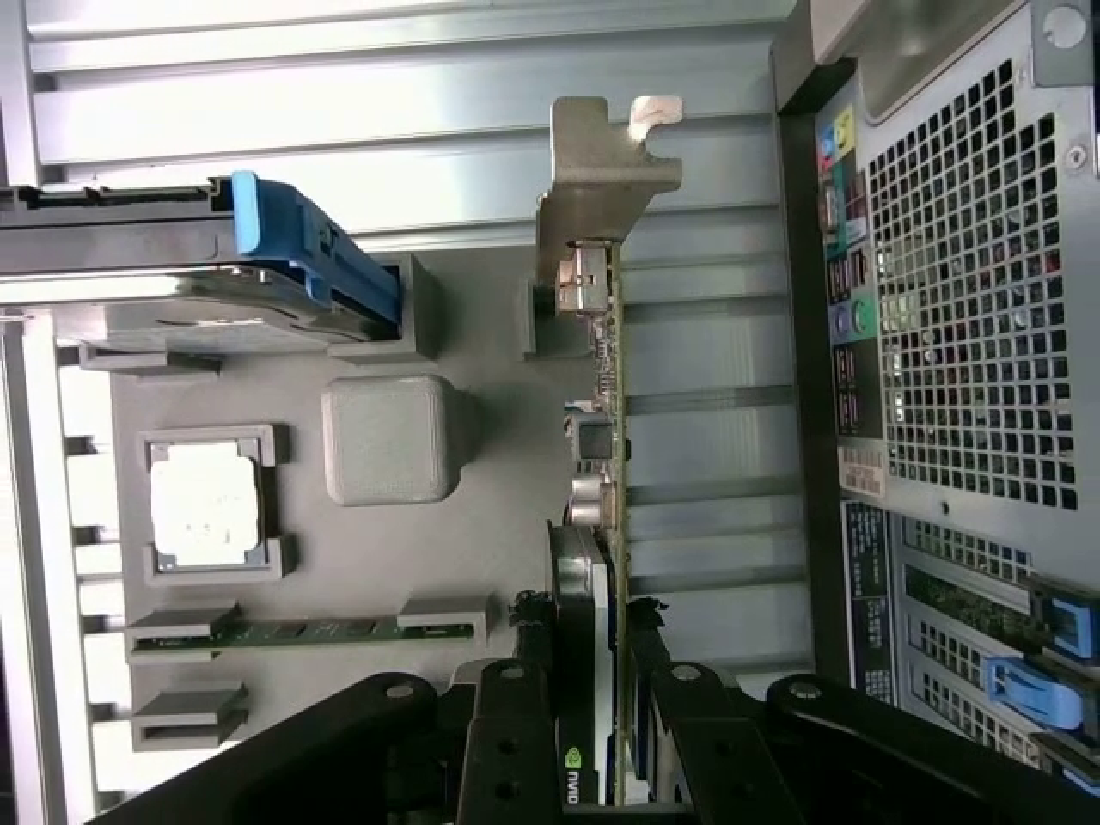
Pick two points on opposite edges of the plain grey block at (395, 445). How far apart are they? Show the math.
Real size ≈ 2.8 cm
Opposite edges: (393, 378), (398, 502)
Size in pixels = √((398 - 393)² + (502 - 378)²) = 124 px
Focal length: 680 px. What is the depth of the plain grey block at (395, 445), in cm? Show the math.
Distance = focal length · real size / size in pixels = 680 · 2.8 / 124 = 15.4 cm
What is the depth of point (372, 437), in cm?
15.1
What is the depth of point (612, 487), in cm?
15.3
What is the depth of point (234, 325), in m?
0.191
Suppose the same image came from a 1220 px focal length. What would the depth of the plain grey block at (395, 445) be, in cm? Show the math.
Distance = focal length · real size / size in pixels = 1220 · 2.8 / 124 = 27.5 cm
